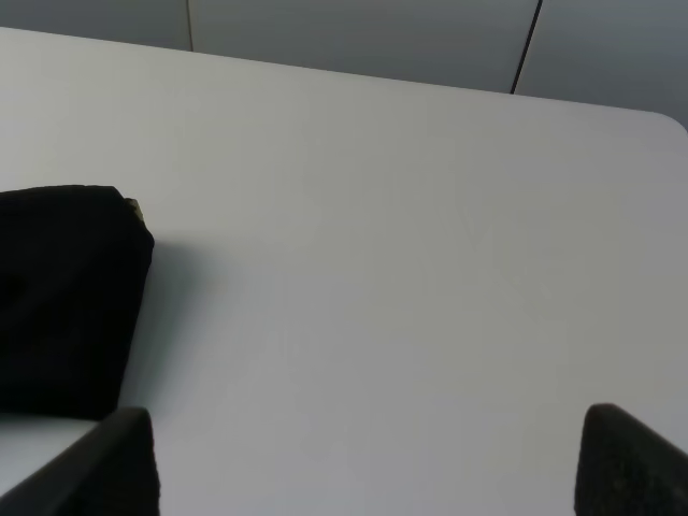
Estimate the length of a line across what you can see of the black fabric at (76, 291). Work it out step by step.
Physical size ≈ 13.9 cm
Endpoints: (76, 186), (76, 417)
Size in the image = 417 − 186 = 231 px
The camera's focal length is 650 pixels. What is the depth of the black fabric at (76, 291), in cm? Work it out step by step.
Depth = focal length × physical size ÷ size in the image = 650 × 13.9 ÷ 231 = 39.1 cm
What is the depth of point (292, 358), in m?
0.429
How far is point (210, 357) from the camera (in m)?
0.423
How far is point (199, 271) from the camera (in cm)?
46.8
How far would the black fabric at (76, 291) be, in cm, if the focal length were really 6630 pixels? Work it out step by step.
Depth = focal length × physical size ÷ size in the image = 6630 × 13.9 ÷ 231 = 398.9 cm
